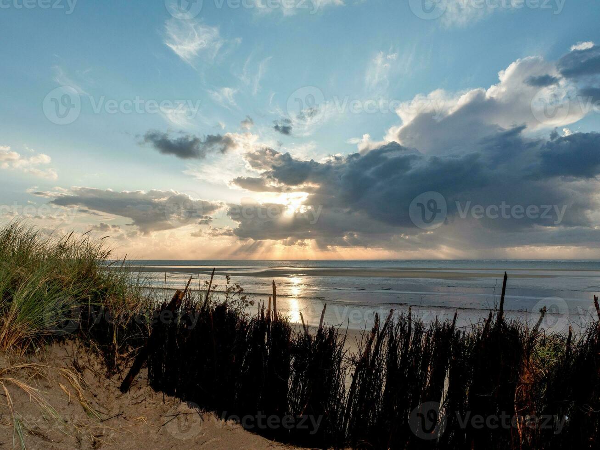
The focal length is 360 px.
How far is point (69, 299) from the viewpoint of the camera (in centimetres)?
447

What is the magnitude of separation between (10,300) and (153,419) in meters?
2.31

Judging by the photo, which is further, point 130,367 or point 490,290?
point 490,290

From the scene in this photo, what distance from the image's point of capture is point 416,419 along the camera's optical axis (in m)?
3.45

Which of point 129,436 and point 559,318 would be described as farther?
point 559,318

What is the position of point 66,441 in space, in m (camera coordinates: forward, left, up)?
(3.38, 2.22, -2.06)

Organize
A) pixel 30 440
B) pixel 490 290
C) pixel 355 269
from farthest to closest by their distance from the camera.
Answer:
pixel 355 269
pixel 490 290
pixel 30 440

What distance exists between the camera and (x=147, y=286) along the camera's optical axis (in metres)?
6.30

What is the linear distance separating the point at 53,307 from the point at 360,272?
132 feet

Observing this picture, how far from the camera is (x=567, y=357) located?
3234 mm

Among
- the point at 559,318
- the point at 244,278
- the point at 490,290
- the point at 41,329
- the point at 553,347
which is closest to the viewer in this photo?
the point at 41,329

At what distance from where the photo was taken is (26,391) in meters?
3.50

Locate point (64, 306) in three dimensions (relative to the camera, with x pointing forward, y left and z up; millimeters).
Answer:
(4473, 2950, -1023)

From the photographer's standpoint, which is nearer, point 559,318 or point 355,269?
point 559,318

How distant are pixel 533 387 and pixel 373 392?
145 centimetres

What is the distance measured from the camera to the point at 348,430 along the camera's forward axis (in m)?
3.72

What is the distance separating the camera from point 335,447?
3.75 meters

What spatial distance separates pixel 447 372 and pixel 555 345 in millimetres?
1511

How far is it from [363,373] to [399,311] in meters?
10.2

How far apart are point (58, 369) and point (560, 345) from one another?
18.8 feet

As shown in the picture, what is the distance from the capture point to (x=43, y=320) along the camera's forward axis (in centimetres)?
409

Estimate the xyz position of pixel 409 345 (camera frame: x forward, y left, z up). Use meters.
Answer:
(3.55, -1.09, -1.20)

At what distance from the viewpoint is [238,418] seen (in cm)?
403
